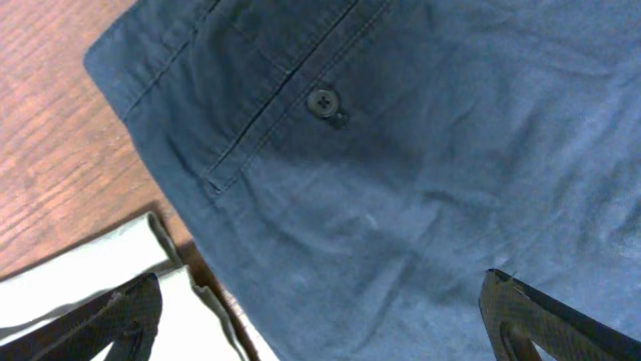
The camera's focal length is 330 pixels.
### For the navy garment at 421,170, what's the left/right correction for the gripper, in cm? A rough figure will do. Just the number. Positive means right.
5

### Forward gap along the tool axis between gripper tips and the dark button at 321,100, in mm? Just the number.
95

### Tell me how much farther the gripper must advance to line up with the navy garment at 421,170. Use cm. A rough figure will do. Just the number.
8

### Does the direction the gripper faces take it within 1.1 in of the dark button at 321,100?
no

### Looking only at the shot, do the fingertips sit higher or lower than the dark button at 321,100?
lower

